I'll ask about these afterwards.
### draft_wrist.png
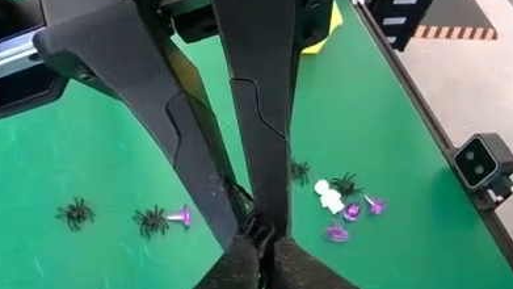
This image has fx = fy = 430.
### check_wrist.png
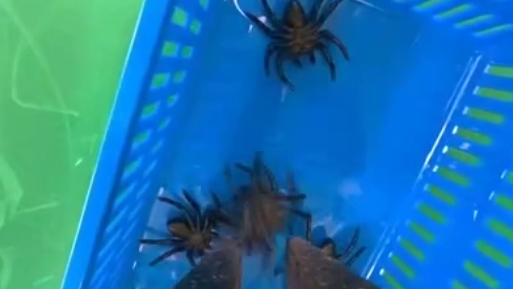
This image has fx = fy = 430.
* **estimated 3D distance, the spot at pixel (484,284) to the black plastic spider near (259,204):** 0.070 meters
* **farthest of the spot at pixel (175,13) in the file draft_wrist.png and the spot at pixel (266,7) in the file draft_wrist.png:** the spot at pixel (175,13) in the file draft_wrist.png
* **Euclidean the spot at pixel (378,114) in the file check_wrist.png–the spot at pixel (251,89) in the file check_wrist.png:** 0.043 meters
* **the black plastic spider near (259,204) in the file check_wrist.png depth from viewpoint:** 0.145 meters
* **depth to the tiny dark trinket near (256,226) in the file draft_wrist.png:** 0.111 meters
